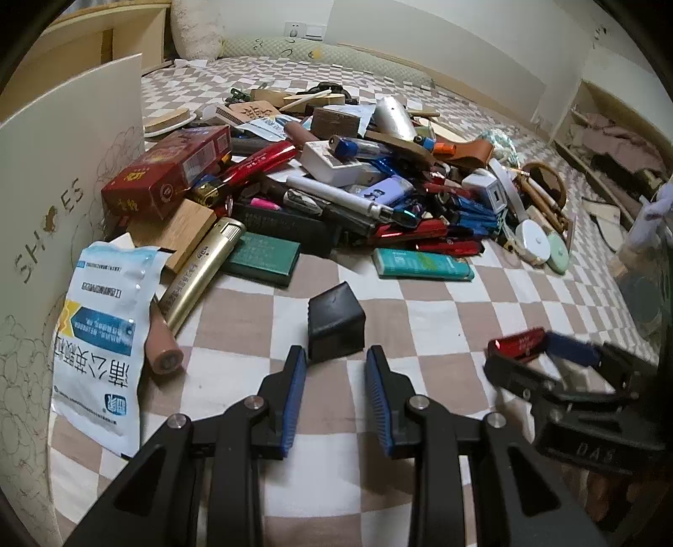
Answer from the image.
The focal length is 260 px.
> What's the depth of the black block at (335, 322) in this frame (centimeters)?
11.6
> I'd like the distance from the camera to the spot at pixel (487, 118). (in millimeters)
748
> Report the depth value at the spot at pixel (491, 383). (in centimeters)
12.7
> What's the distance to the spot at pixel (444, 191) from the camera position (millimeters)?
201
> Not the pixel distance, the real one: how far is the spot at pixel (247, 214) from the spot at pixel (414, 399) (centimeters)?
14.8
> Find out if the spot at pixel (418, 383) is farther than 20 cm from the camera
no
